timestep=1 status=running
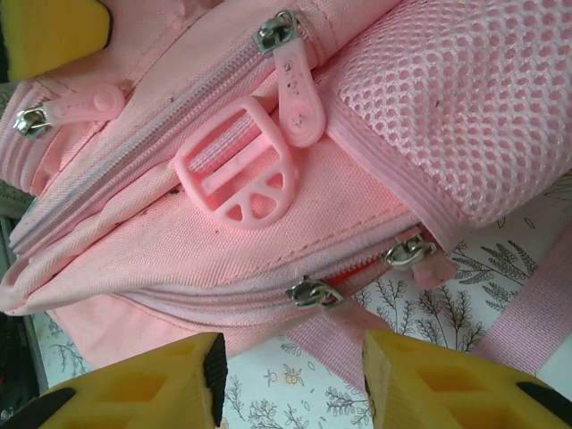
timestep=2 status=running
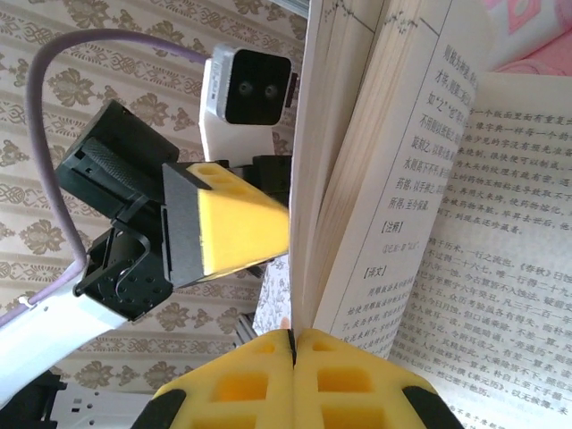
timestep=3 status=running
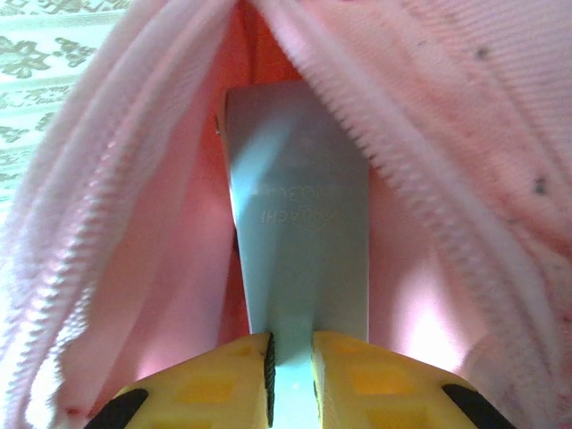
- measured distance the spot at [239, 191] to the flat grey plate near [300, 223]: 1.8 centimetres
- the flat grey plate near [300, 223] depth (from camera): 9.1 centimetres
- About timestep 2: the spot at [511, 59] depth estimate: 25.6 centimetres
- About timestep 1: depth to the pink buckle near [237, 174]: 10.7 centimetres
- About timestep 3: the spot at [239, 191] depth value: 8.8 centimetres
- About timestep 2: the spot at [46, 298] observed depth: 28.5 centimetres
